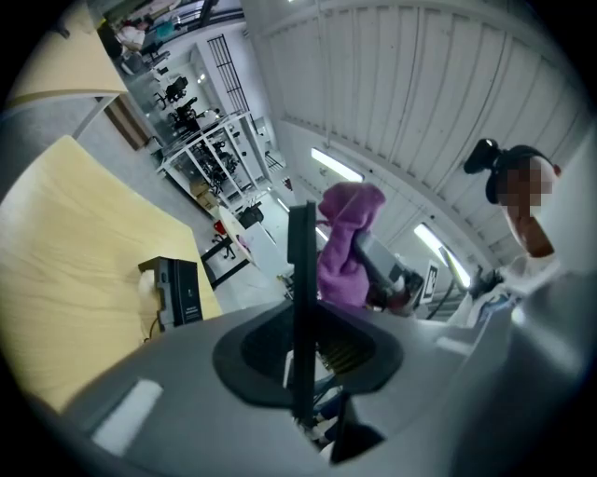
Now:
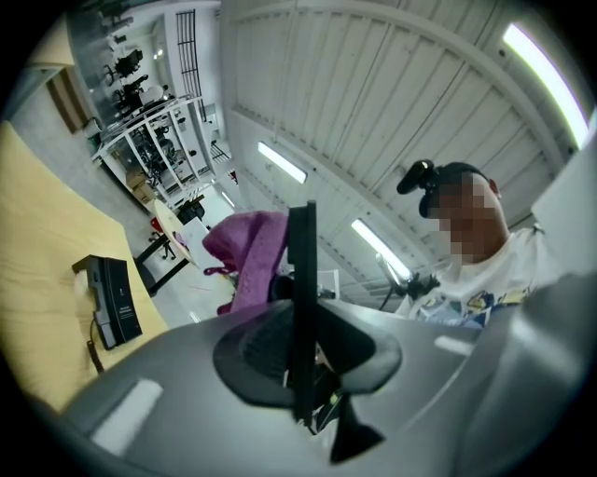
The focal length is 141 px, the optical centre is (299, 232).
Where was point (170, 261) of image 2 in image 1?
[230, 260]
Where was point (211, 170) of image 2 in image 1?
[267, 179]
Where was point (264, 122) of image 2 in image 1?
[315, 128]
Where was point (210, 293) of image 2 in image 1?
[263, 291]
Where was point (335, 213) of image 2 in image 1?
[395, 217]
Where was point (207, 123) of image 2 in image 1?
[259, 135]
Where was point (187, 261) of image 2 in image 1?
[247, 261]
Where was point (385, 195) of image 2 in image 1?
[450, 196]
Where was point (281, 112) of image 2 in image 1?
[330, 116]
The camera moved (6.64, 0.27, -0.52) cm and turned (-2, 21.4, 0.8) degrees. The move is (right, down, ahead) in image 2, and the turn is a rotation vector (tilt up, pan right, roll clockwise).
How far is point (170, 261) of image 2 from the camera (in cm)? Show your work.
Match in image 1: (230, 260)
Lens distortion: too large to triangulate
Depth ~ 205.0 cm
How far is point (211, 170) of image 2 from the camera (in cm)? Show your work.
Match in image 1: (267, 179)
Lens distortion: too large to triangulate
Depth ~ 309.2 cm
